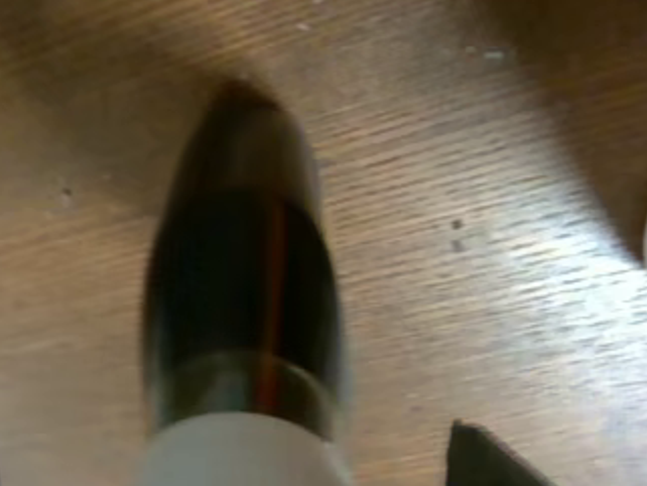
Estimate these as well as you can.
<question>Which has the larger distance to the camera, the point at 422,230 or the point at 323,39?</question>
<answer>point at 422,230</answer>
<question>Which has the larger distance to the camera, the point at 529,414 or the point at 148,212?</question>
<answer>point at 529,414</answer>
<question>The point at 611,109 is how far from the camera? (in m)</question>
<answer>0.158</answer>
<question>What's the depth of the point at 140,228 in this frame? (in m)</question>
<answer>0.164</answer>
